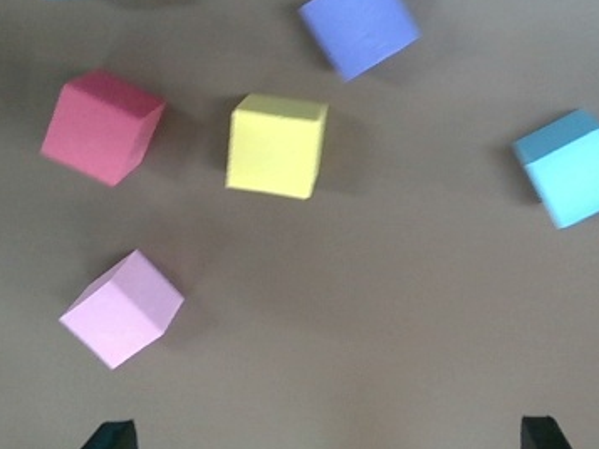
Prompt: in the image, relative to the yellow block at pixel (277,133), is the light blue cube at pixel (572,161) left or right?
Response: right

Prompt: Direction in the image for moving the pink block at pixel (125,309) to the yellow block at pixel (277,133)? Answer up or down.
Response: up

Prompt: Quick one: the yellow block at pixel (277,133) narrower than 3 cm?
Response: no

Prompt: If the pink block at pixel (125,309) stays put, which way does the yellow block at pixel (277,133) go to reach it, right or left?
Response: left

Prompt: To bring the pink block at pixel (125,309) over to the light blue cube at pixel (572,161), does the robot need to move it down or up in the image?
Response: up

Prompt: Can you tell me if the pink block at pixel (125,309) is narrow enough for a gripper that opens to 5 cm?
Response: no

